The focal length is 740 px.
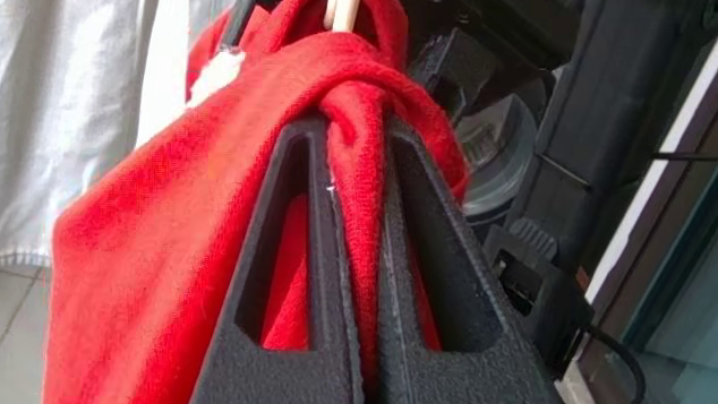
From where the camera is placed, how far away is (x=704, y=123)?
1503 millimetres

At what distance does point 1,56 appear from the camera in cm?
76.2

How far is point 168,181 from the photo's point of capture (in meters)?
0.141

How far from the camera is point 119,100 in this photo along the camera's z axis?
0.791 meters

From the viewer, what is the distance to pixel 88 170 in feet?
2.742

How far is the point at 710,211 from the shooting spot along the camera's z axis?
1.616m

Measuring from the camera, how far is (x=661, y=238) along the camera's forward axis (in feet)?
5.275

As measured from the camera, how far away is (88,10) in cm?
75.4

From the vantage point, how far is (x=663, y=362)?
1.769 meters
